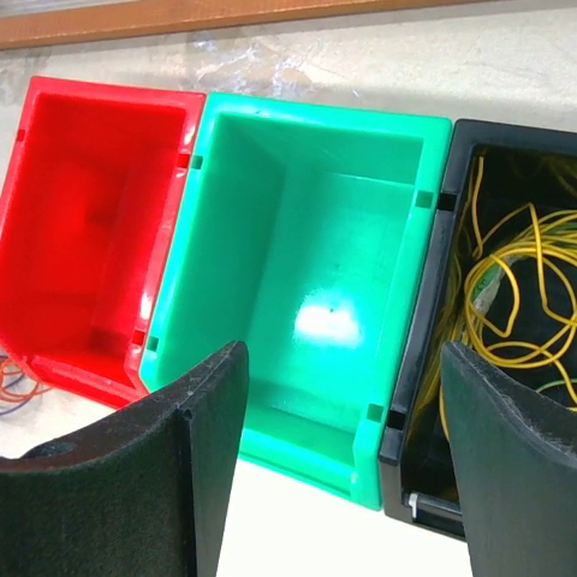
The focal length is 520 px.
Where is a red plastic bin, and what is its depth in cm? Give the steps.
Location: (103, 147)
Edge pixels: (53, 385), (113, 85)
Size in the image = sqrt((113 - 53)**2 + (385 - 85)**2) = 306 px
True size ~ 17.7 cm
Depth = focal length * true size / size in the image = 520 * 17.7 / 306 = 30.1 cm
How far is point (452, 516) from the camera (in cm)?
20.3
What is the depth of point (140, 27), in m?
0.340
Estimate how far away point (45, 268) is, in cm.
31.6
